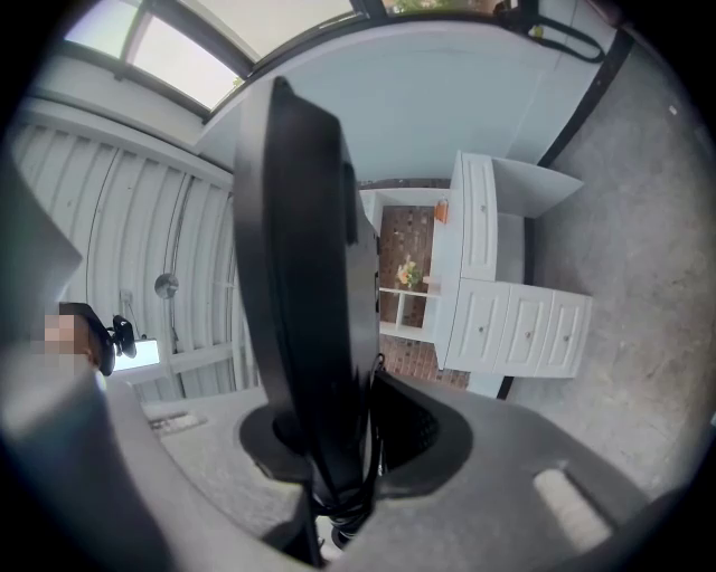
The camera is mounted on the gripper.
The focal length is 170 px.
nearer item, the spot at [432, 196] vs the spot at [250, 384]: spot at [432, 196]
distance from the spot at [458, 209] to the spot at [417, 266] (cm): 66
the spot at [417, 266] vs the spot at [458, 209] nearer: spot at [458, 209]
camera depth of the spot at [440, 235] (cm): 117
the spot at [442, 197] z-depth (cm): 104
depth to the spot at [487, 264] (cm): 58
